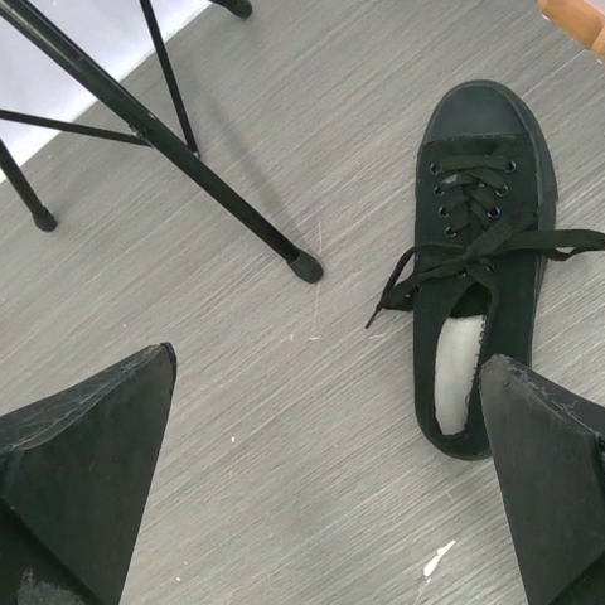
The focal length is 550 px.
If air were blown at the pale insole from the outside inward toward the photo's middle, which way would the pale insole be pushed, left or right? left
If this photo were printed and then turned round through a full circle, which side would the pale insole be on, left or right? right
